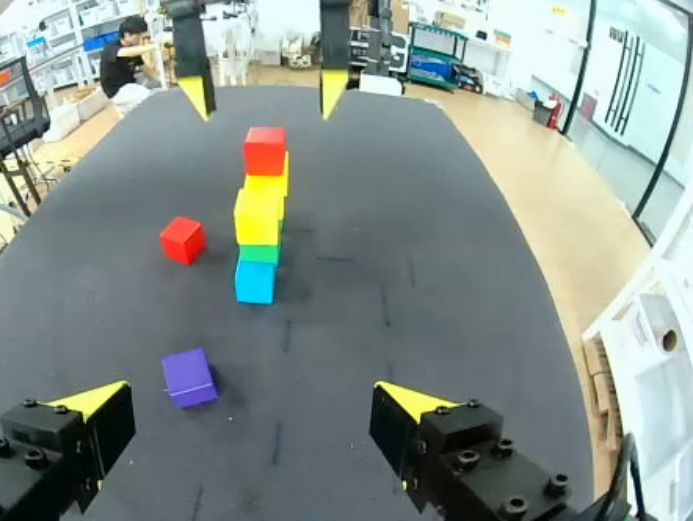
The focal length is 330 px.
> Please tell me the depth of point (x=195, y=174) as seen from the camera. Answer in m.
Close to 0.396 metres.
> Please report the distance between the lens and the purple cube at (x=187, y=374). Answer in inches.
Depth: 7.4 inches.
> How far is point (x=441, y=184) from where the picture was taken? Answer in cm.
Estimated at 44.4 centimetres.
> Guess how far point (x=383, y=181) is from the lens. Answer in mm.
427 millimetres.
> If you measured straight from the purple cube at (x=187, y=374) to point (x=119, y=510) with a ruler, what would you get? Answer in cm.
About 11.6 centimetres, straight-line.
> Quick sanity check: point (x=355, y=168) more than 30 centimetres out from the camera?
yes
